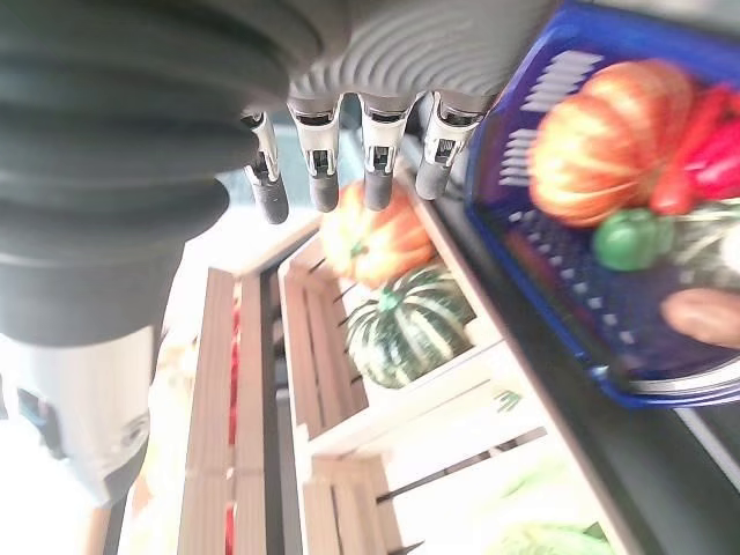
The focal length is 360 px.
Q1. Compared with the surface at (623, 161), is the surface at (423, 481) farther from the camera? (yes/no)
A1. yes

Q2. what is distance of the surface at (666, 319) to the camera
A2. roughly 49.0 cm

Q3. Looking at this photo, would you say the surface at (259, 184) is nearer to the camera than the surface at (59, 259)? (yes/no)
A3. no

Q4. I need the actual distance from the surface at (666, 319) to the surface at (423, 481), not the on-screen one.
A4. roughly 41.7 cm

Q5. Camera distance of the surface at (45, 49)?
A5. roughly 3.9 cm

